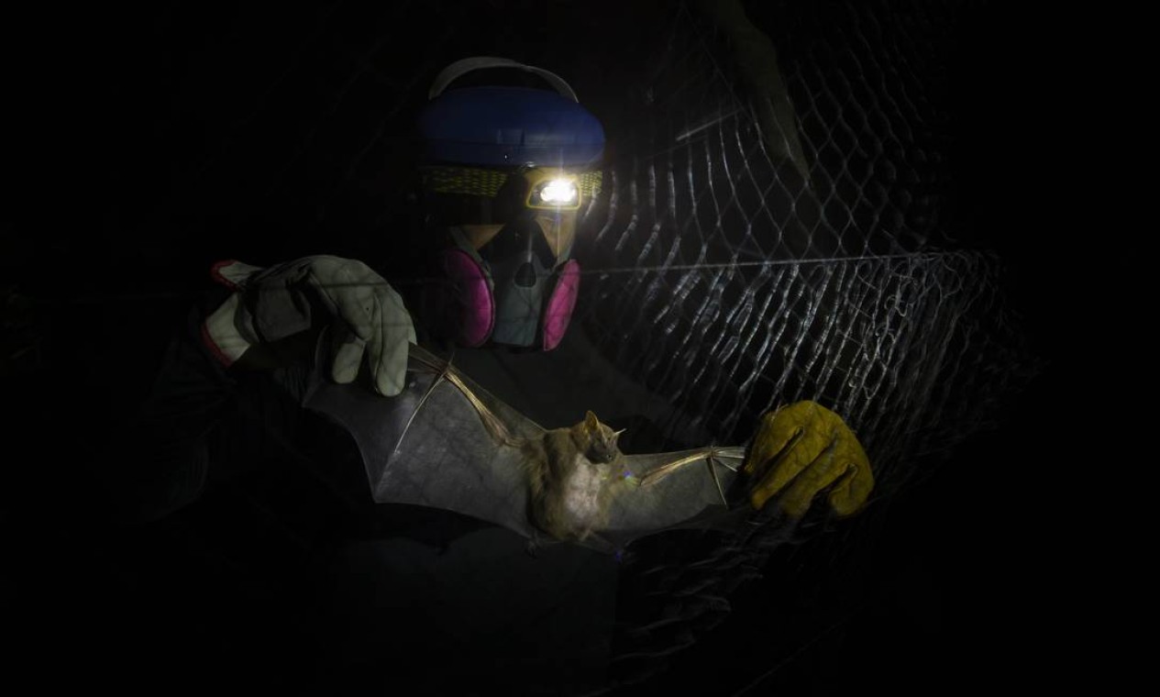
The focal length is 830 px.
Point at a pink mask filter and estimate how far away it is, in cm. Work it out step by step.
Location: (472, 297)
Endpoints: (456, 249), (486, 340)
Size in the image = sqrt((486 - 456)^2 + (340 - 249)^2) = 96 px
Physical size ≈ 9.2 cm
Depth = focal length * physical size / size in the image = 830 * 9.2 / 96 = 79.5 cm
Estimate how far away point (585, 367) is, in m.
0.895
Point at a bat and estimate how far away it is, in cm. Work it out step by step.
Location: (487, 459)
Endpoints: (303, 403), (748, 512)
Size in the image = sqrt((748 - 303)^2 + (512 - 403)^2) = 458 px
Physical size ≈ 40.7 cm
Depth = focal length * physical size / size in the image = 830 * 40.7 / 458 = 73.8 cm
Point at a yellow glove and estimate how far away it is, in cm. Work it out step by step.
Location: (808, 460)
Endpoints: (753, 441), (872, 483)
Size in the image = sqrt((872 - 753)^2 + (483 - 441)^2) = 126 px
Physical size ≈ 13.5 cm
Depth = focal length * physical size / size in the image = 830 * 13.5 / 126 = 88.9 cm
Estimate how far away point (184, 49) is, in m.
0.523
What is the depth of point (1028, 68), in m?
1.160
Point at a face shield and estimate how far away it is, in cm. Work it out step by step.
Location: (506, 204)
Endpoints: (503, 60), (508, 343)
Size in the image = sqrt((508 - 503)^2 + (343 - 60)^2) = 283 px
Physical size ≈ 27.0 cm
Depth = focal length * physical size / size in the image = 830 * 27.0 / 283 = 79.2 cm
